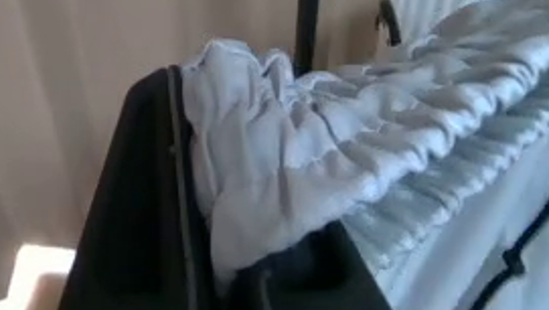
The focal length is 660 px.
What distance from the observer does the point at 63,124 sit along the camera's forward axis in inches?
36.63

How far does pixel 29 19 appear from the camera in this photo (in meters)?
0.78

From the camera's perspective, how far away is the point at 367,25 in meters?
1.28

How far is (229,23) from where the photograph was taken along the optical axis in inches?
40.34

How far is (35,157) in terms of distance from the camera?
93.6 cm

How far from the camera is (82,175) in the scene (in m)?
1.02
